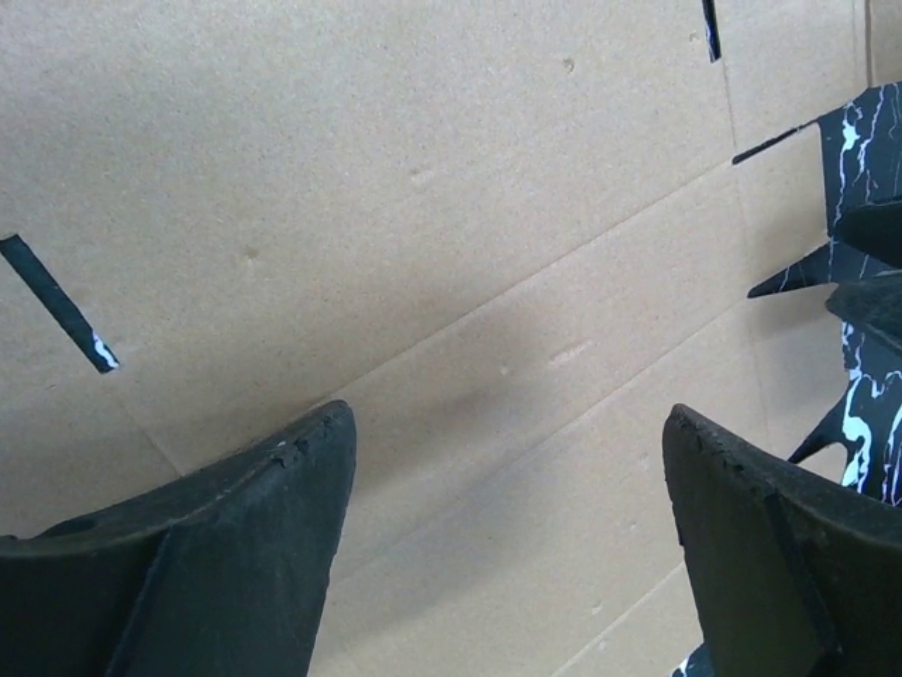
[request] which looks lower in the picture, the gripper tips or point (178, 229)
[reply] the gripper tips
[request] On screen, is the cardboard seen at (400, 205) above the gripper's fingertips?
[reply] yes
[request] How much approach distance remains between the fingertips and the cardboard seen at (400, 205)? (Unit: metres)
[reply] 0.034
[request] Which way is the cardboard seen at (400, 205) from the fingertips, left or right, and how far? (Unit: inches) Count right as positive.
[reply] -1.0
